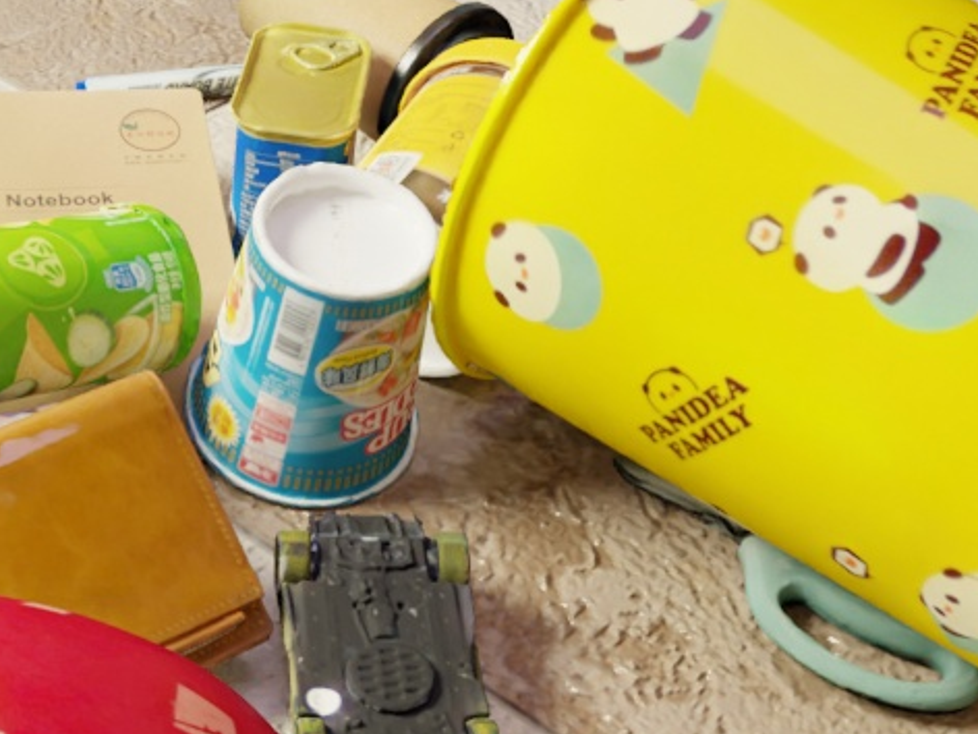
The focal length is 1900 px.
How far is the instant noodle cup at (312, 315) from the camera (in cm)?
74.1
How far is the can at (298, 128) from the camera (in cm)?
88.2
